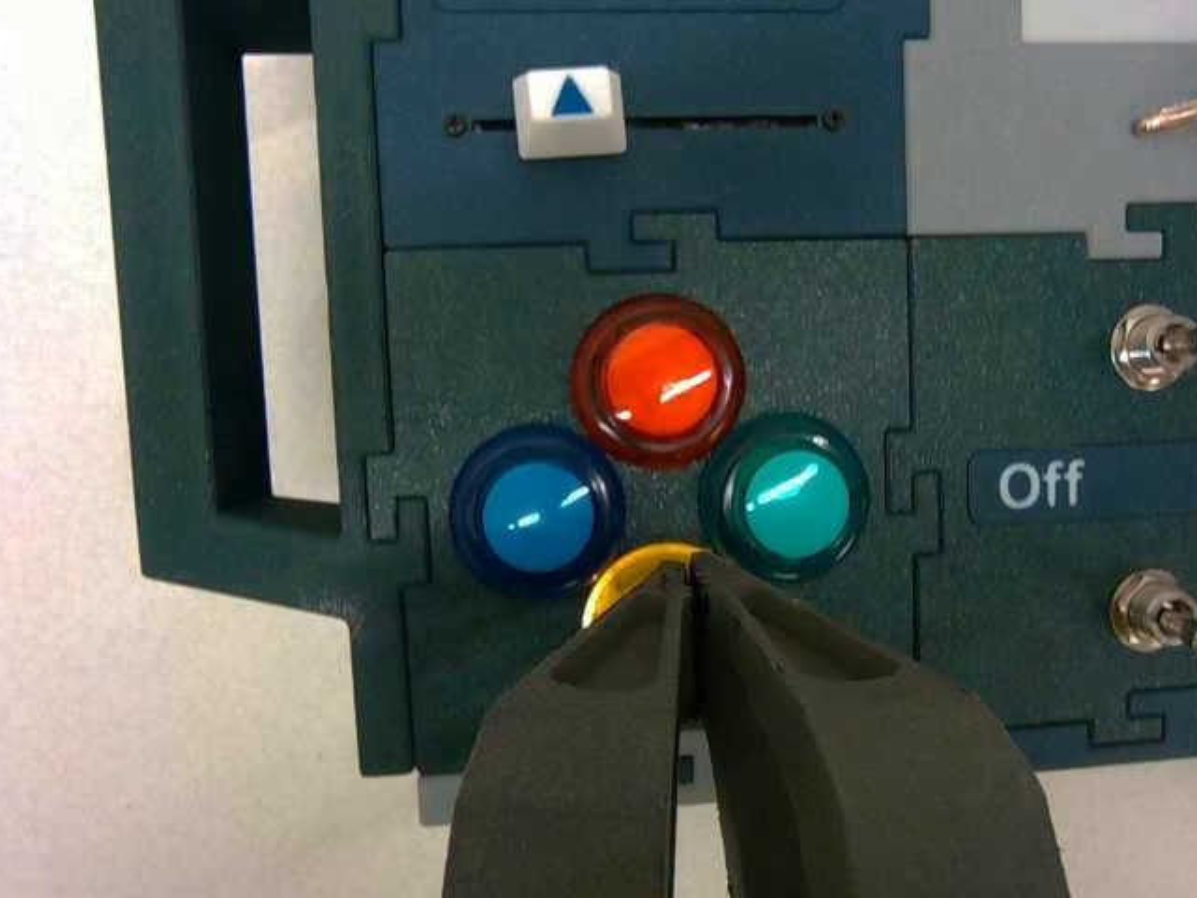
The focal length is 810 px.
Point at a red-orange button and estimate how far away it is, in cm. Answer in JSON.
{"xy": [659, 380], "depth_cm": 14.5}
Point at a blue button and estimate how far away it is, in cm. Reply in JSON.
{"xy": [537, 509], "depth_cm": 14.5}
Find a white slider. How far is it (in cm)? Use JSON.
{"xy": [571, 111], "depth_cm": 13.5}
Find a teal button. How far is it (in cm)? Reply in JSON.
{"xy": [782, 494], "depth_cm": 14.9}
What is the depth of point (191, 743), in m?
0.24
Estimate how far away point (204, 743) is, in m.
0.24
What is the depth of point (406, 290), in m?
0.15
